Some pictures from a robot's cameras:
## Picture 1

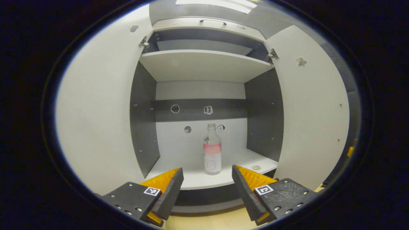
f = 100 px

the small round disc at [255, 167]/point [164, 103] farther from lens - point [164, 103]
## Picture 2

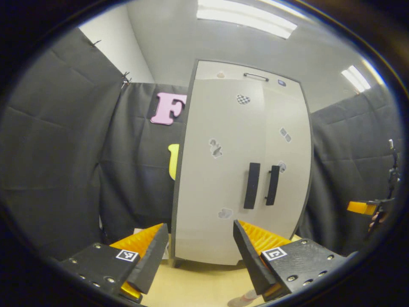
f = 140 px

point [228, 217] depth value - 0.41 m
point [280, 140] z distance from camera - 0.46 m
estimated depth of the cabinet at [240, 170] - 0.42 m
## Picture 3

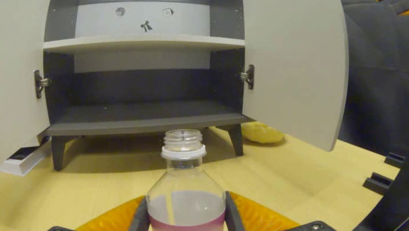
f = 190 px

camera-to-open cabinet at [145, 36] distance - 0.34 m
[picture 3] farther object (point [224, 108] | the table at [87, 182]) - point [224, 108]
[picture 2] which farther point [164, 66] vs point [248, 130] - point [164, 66]
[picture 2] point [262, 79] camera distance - 0.49 m
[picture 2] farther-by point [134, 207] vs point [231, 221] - 0.42 m
